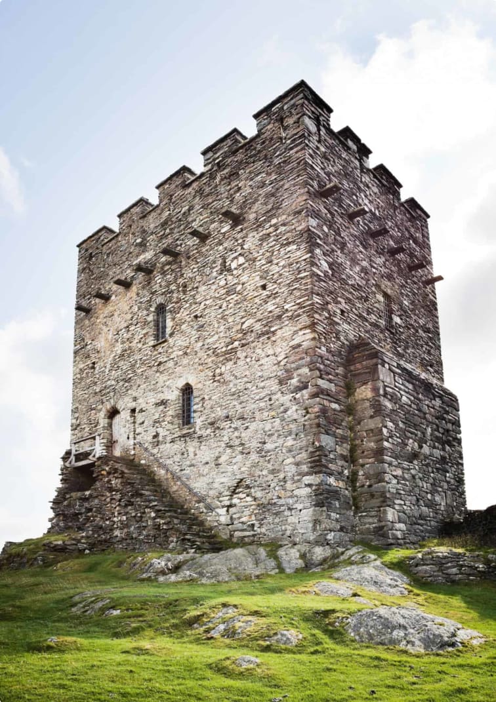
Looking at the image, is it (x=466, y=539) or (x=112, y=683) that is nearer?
(x=112, y=683)

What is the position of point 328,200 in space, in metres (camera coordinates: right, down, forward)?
(2.26, -4.22, 16.89)

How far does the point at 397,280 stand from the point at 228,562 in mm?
10921

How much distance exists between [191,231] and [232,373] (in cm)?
493

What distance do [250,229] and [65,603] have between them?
1078 cm

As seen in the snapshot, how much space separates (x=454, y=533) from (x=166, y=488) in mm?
8084

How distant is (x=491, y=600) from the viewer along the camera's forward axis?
10391mm

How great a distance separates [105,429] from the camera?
68.1 ft

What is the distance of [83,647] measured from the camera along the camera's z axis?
7.84 meters

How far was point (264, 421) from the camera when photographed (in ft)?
49.7

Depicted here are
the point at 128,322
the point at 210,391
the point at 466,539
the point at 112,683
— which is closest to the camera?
the point at 112,683

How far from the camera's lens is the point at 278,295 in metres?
15.8

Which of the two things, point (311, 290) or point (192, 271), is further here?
point (192, 271)

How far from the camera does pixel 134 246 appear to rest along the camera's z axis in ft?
72.3

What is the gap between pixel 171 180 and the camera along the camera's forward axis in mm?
21062

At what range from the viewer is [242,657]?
7.23 m

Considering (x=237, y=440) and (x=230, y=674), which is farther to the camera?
(x=237, y=440)

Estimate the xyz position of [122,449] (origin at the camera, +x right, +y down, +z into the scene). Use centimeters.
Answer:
(-417, 327, 1995)

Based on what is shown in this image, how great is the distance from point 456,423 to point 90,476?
494 inches

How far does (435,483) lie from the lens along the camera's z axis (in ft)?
54.1

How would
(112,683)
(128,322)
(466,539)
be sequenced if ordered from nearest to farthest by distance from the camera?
(112,683) < (466,539) < (128,322)

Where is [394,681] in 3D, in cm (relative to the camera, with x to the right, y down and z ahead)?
(164, 369, 671)

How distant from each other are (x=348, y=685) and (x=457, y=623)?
2992 millimetres
